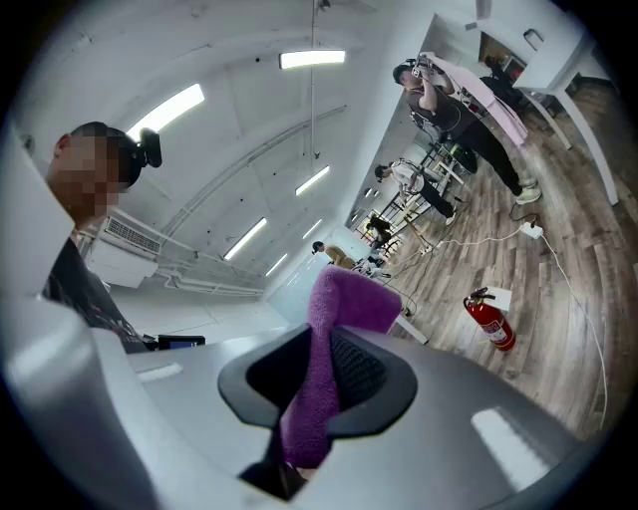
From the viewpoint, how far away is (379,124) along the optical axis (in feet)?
9.092

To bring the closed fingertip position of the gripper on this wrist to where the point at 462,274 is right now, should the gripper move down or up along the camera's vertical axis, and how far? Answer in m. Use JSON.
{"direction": "down", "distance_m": 0.180}

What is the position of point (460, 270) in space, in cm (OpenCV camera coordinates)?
(134.8, 20.2, 118.6)

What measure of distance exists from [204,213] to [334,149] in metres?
3.699

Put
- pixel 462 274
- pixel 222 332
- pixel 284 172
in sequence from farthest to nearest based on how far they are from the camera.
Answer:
pixel 284 172 → pixel 222 332 → pixel 462 274

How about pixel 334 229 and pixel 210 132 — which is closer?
pixel 210 132

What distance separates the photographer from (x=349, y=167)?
4.542m

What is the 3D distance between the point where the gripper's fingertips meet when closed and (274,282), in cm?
560.8

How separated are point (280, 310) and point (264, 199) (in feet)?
12.306

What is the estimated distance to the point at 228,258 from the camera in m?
2.736

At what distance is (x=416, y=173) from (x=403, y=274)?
1622mm

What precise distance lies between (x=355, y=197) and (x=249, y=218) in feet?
12.205

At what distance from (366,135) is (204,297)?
556.2 cm

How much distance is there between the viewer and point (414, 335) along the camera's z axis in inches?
39.38

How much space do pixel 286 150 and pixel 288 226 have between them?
3.020 m

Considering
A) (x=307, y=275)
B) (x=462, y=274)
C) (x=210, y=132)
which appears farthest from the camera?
(x=307, y=275)

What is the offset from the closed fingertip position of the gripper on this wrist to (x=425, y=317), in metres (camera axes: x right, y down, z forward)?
(0.982, 0.591, 1.113)

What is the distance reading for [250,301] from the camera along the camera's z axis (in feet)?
15.607

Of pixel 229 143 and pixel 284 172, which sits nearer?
pixel 229 143

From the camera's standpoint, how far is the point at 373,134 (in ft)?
10.160

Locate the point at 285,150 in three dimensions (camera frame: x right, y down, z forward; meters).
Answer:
(-0.815, -2.163, 2.915)

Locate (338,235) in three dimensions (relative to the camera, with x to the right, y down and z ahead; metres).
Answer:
(0.569, -0.533, 5.541)

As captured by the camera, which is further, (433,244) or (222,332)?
(222,332)

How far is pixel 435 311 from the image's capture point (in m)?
1.152

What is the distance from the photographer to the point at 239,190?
2.739m

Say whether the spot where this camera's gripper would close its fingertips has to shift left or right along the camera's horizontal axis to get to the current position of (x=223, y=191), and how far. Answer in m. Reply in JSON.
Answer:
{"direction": "left", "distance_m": 1.837}

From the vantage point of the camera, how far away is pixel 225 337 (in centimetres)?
239.9
